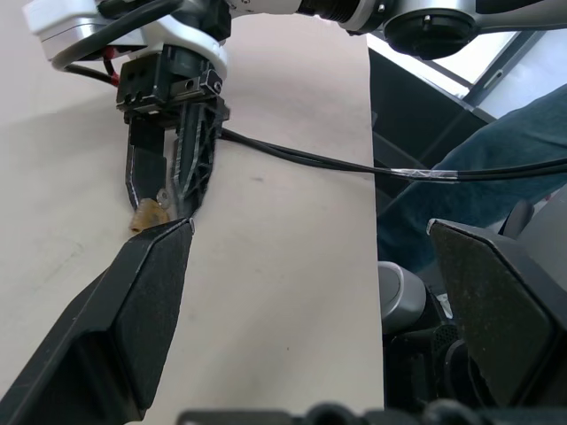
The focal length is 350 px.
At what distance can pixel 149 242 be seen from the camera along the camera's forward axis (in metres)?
0.08

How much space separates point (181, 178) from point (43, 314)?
0.326ft

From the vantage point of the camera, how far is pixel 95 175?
0.23 meters

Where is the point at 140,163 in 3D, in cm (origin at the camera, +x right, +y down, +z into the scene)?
(-9.4, -3.3, 22.8)

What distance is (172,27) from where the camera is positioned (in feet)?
0.65

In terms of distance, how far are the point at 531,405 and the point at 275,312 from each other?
0.17 metres

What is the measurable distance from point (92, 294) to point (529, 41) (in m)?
1.47

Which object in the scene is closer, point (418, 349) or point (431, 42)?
point (431, 42)

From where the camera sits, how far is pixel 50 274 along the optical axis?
0.19m

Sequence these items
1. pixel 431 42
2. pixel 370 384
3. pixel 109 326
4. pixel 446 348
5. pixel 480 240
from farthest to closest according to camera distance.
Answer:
1. pixel 446 348
2. pixel 431 42
3. pixel 370 384
4. pixel 480 240
5. pixel 109 326

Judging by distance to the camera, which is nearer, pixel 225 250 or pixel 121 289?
pixel 121 289

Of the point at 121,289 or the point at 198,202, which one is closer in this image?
the point at 121,289

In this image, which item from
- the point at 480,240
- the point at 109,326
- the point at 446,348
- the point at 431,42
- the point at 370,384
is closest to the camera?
the point at 109,326

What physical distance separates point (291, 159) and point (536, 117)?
23.94 inches

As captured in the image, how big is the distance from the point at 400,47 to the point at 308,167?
12.2cm

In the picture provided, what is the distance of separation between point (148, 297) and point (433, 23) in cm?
27.0

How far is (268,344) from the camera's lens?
0.21 meters

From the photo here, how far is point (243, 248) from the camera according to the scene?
0.797ft

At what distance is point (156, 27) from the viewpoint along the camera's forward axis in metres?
0.19

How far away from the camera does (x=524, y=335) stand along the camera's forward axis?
0.212 feet

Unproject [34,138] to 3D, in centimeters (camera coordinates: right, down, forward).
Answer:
(-17.0, -5.1, 23.5)

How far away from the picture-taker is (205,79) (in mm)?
202

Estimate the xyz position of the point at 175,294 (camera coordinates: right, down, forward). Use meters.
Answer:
(-0.028, 0.021, 0.089)
